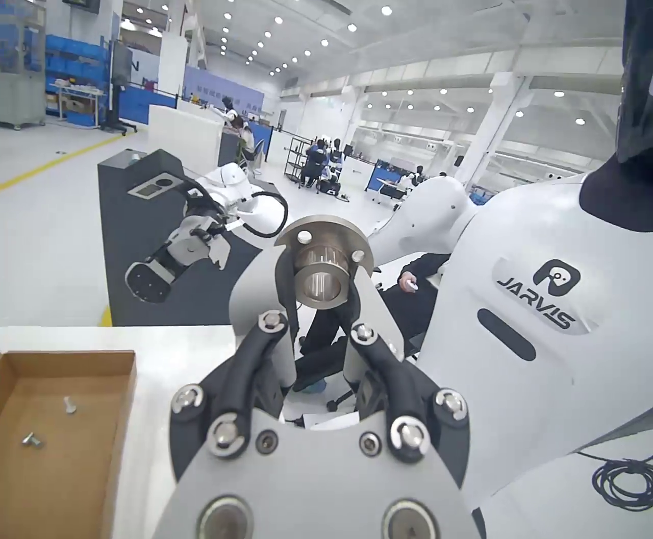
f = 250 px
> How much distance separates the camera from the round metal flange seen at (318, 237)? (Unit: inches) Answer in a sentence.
The range from the camera to the round metal flange seen at (318, 237) is 5.3 in.
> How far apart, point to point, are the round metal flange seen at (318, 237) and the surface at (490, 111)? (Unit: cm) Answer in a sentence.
The actual distance between the round metal flange seen at (318, 237) and the surface at (490, 111) is close to 677.5 cm.
